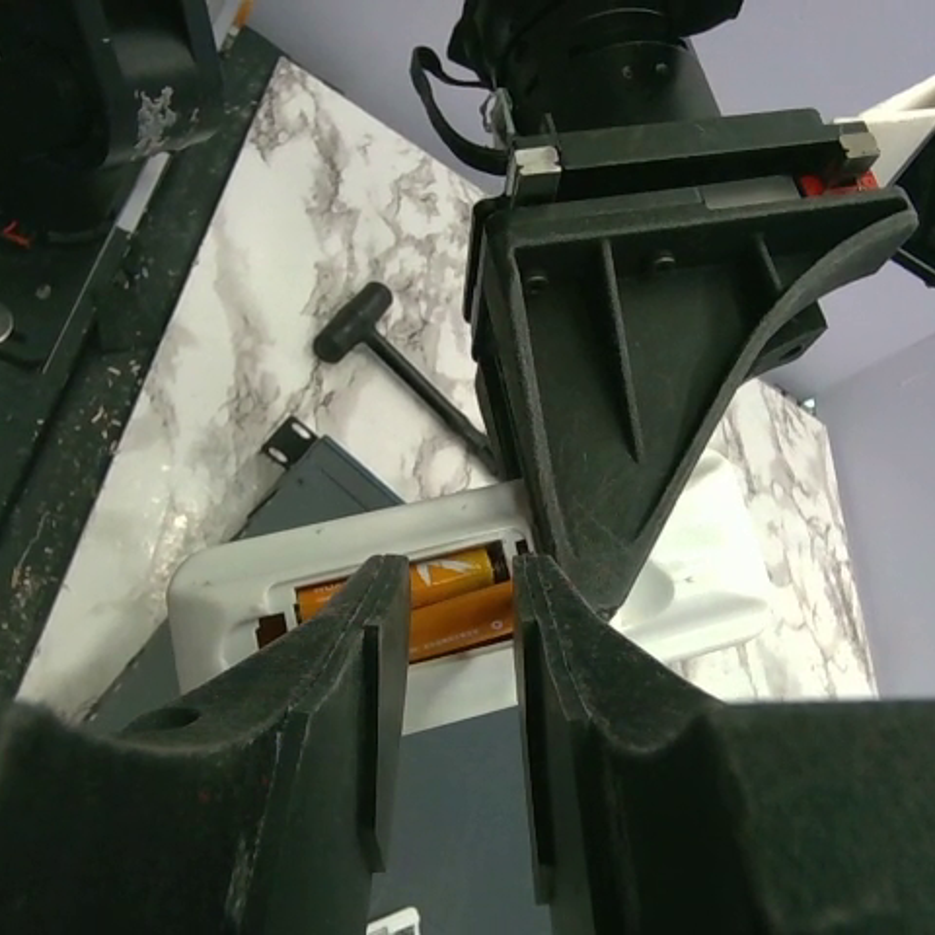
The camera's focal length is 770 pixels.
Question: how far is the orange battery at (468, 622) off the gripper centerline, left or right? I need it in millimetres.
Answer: right: 1 mm

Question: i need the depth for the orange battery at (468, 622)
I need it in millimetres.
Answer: 158 mm

